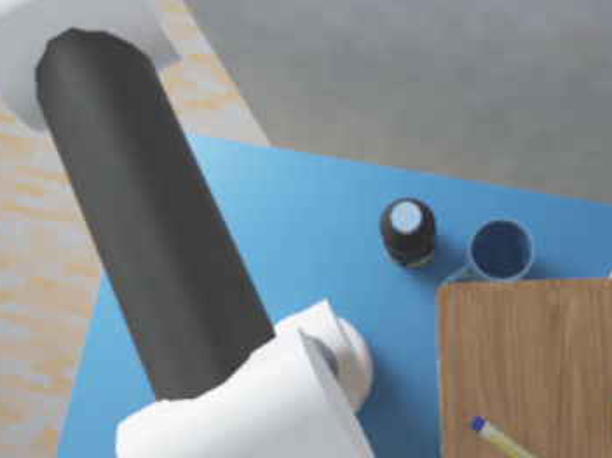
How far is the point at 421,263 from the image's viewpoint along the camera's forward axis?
3.096 feet

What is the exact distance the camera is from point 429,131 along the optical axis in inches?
56.28

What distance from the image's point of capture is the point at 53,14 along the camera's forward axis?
526 millimetres

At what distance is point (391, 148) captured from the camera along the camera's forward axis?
157.2cm

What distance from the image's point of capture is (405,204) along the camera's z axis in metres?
0.844

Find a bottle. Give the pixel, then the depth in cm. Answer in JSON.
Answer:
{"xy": [408, 232], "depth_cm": 84.7}

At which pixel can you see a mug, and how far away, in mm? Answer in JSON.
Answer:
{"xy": [497, 253], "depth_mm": 948}

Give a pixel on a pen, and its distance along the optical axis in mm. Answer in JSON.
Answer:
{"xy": [520, 453], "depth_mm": 572}
